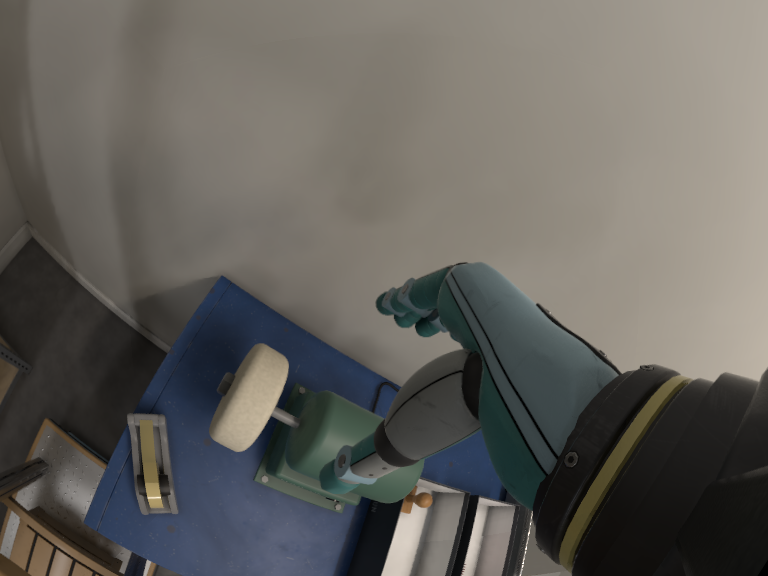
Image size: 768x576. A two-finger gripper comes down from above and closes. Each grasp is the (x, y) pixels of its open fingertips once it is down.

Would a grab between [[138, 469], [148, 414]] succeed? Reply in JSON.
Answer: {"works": false, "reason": "slips"}

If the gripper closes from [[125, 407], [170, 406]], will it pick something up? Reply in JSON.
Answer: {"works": false, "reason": "slips"}

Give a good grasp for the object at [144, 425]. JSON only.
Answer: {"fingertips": [[128, 465], [175, 466]]}

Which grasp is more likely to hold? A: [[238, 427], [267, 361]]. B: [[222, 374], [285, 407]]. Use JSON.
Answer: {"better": "B", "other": "too_narrow"}

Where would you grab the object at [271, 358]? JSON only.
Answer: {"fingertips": [[225, 380], [278, 410]]}

